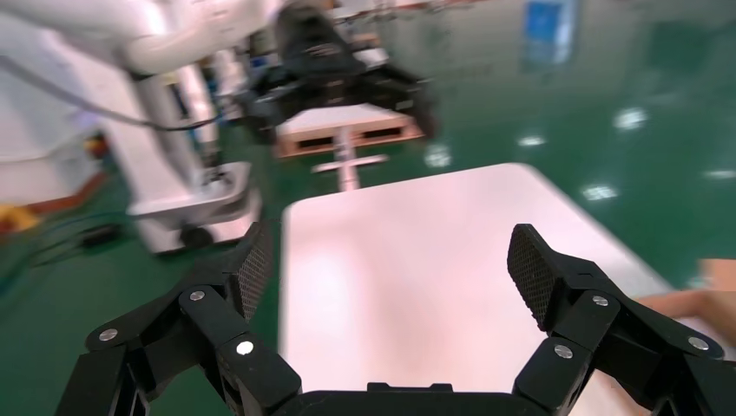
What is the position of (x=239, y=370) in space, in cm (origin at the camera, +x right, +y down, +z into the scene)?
(-2.6, 3.1, 7.5)

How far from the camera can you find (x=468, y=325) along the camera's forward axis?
0.548 metres

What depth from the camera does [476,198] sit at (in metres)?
0.827

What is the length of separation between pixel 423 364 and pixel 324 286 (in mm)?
213

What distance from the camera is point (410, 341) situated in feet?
1.746

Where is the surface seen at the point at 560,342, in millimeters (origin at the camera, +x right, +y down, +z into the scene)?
(42, 29, 83)

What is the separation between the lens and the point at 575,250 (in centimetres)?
66.6

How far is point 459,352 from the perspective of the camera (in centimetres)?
51.2

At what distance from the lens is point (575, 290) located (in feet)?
0.351

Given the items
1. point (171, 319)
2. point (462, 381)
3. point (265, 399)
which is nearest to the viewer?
point (265, 399)

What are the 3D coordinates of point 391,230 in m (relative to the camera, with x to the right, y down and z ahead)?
(0.042, 0.036, 0.752)

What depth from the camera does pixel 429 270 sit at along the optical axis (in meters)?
0.648

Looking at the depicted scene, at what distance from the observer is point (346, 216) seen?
2.614ft

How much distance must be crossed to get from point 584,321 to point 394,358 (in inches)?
17.81

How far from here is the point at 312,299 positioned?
608mm

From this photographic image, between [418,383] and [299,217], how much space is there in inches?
17.41

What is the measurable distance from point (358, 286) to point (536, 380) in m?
0.565

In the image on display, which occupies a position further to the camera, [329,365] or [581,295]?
[329,365]

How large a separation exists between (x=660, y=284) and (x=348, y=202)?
0.579 metres

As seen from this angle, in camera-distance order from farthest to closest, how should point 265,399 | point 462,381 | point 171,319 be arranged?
point 462,381, point 171,319, point 265,399

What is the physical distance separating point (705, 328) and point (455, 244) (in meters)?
0.365

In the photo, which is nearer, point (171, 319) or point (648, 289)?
point (171, 319)

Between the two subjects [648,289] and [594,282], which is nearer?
[594,282]
